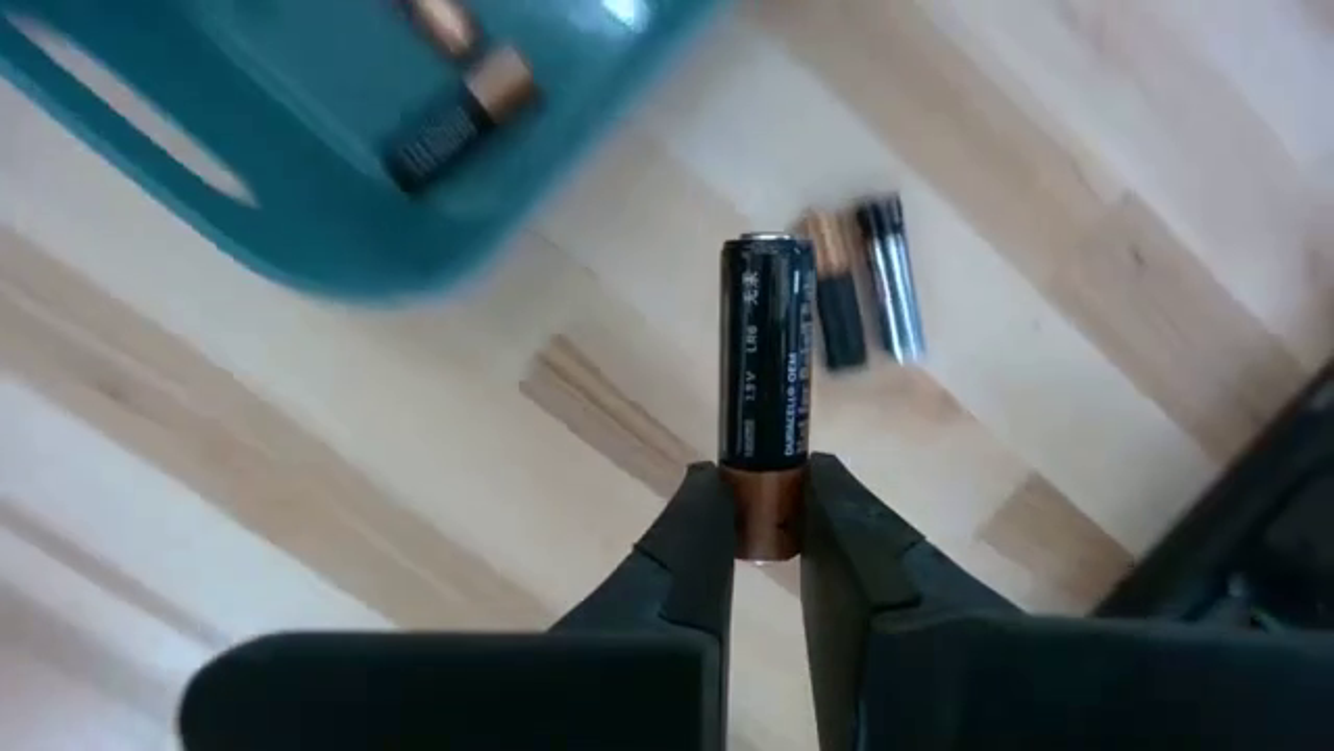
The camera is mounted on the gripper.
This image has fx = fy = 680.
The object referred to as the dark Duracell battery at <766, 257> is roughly 46 mm long.
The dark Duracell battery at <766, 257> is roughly 13 mm across.
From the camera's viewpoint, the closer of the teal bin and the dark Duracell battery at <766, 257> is the dark Duracell battery.
